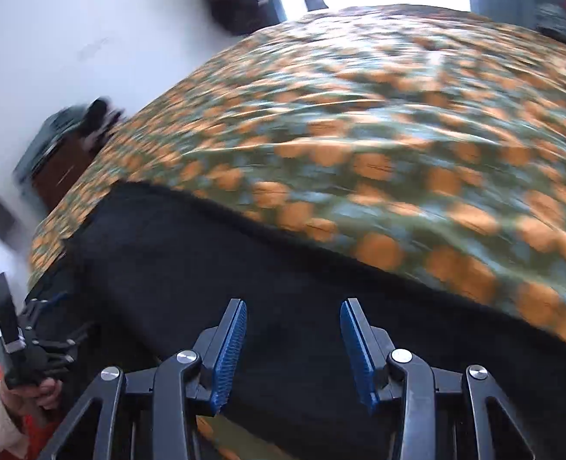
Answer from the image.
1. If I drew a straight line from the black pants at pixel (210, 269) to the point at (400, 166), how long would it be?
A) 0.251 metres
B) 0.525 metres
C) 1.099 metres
A
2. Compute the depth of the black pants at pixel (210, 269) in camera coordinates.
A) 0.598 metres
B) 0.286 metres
B
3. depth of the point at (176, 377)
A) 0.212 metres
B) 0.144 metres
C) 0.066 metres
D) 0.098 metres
C
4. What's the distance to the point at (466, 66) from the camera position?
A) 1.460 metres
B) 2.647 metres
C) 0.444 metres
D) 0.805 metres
C
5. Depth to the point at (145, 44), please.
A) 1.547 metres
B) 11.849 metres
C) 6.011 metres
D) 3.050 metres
A
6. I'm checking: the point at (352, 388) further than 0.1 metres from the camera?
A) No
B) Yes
B
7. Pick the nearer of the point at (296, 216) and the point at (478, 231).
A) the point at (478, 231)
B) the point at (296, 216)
A
